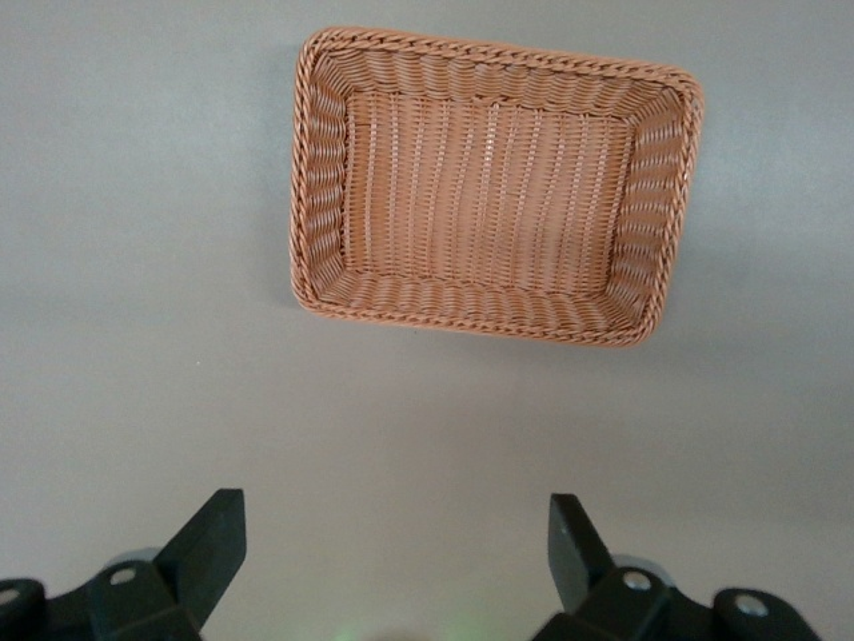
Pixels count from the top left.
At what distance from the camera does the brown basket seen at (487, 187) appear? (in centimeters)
Looks like 50.8 cm.

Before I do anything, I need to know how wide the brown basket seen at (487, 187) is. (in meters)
Probably around 0.246 m.

